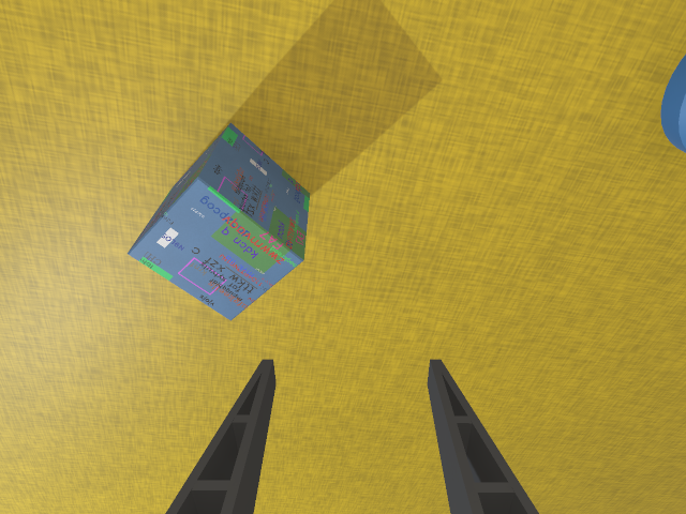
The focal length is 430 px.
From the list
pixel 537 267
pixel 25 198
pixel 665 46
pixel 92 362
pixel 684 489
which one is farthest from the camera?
pixel 684 489

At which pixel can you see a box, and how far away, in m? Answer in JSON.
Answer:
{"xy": [227, 226], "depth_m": 0.216}

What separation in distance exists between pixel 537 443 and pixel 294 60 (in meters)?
0.467

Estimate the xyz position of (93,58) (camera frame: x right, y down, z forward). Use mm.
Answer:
(-141, -113, 243)

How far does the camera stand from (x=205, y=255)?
0.226 metres

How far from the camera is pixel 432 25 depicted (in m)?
0.237

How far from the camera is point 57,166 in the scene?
280 millimetres

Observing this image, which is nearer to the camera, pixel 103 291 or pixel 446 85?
pixel 446 85

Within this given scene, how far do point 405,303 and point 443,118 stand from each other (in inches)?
6.03

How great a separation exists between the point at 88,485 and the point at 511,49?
619 millimetres

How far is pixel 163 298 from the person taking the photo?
346 millimetres

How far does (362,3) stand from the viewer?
0.757ft

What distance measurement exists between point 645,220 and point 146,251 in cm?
33.6

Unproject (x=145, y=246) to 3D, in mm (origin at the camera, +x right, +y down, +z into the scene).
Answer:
(-102, -5, 222)

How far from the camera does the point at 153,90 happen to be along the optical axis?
25.4 centimetres

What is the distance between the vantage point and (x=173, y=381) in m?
0.406

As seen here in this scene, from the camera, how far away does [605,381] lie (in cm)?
41.9

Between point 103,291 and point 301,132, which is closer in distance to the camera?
point 301,132
